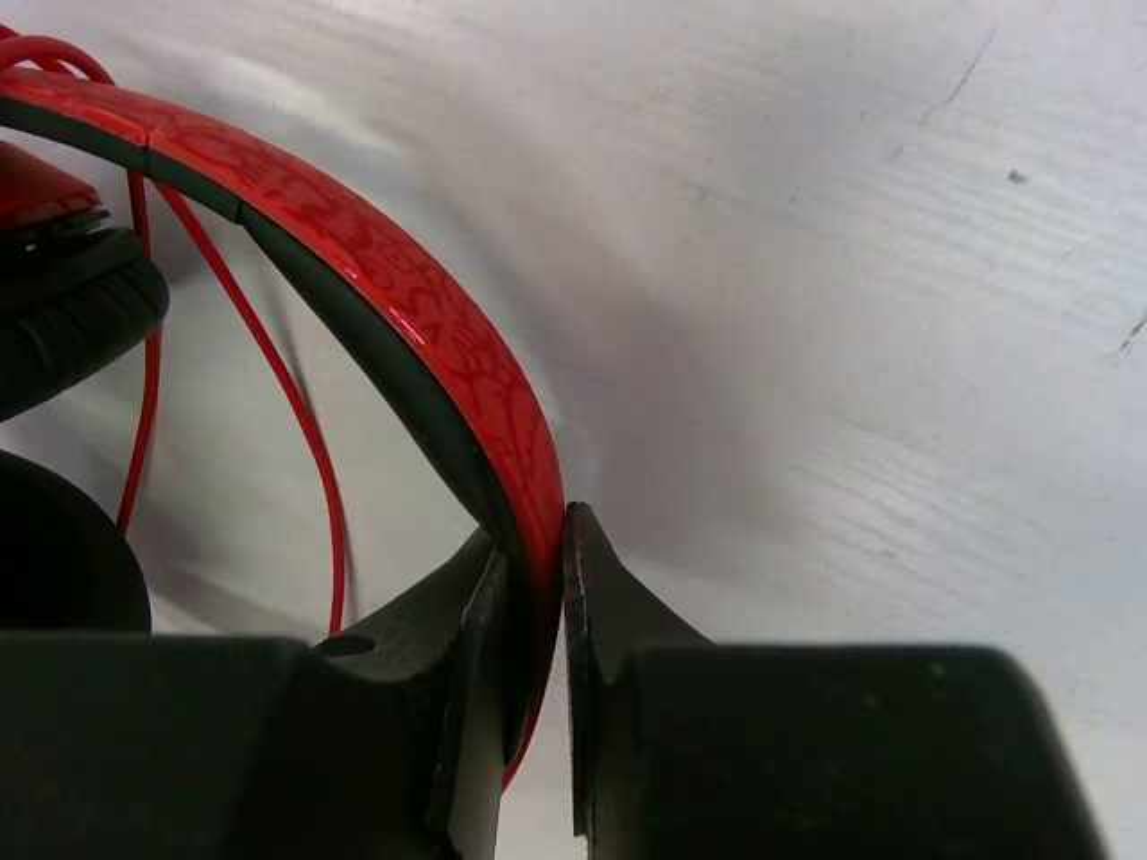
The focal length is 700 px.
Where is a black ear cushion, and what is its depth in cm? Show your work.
Location: (65, 339)
Edges: (56, 295), (92, 371)
Size in pixels = sqrt((92 - 56)^2 + (371 - 295)^2) = 84 px
Physical size ≈ 1.4 cm
Distance from the camera = focal length * physical size / size in pixels = 700 * 1.4 / 84 = 11.7 cm
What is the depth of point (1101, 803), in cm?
15.6
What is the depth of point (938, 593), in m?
0.149
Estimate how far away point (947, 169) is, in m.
0.121
